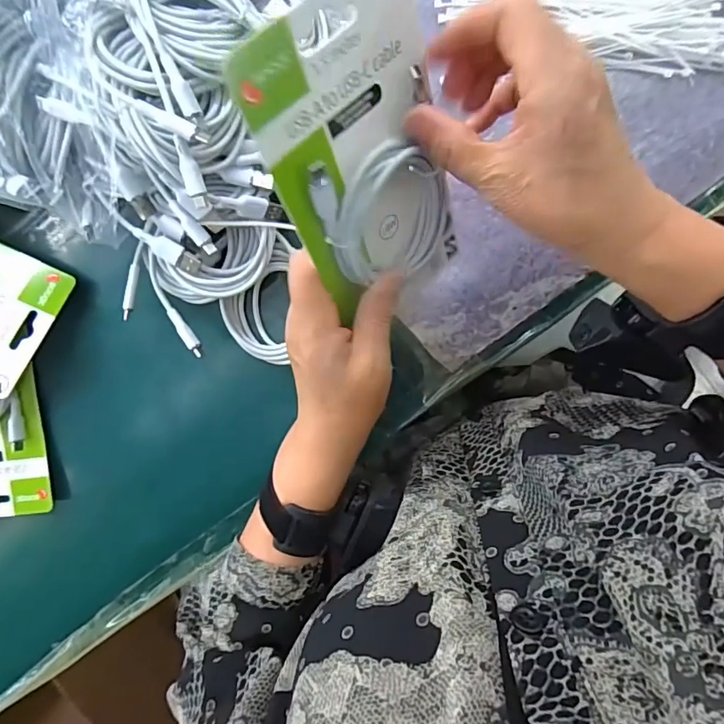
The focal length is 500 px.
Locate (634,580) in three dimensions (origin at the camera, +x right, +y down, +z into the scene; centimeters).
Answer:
(10.0, 7.9, 18.3)

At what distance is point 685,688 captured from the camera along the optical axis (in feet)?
0.498

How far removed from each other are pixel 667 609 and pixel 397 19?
0.838ft

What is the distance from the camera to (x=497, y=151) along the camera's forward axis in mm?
221

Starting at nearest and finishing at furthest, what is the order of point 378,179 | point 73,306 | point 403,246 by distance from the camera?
point 378,179, point 403,246, point 73,306

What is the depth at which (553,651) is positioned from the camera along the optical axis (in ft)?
0.612

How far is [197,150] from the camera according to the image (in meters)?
0.287

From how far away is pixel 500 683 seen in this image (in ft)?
0.607

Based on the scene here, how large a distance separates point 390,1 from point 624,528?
242 mm

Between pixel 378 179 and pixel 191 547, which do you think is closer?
pixel 378 179

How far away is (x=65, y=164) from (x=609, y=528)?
0.350 metres

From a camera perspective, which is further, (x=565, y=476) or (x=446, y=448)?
(x=446, y=448)

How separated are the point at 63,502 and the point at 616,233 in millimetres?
451

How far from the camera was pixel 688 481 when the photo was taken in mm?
207

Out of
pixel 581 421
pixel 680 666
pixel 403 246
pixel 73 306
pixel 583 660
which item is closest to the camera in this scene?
pixel 680 666

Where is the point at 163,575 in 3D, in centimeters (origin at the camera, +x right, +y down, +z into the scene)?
(-16.2, 17.3, 40.9)

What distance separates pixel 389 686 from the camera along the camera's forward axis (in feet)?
0.641

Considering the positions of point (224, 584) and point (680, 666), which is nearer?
point (680, 666)

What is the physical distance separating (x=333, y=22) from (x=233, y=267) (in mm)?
189

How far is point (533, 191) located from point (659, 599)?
6.61 inches

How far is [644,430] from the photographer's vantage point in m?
0.276

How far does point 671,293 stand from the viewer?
23.6 centimetres

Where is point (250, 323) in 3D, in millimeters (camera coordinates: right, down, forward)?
(-84, -29, 373)
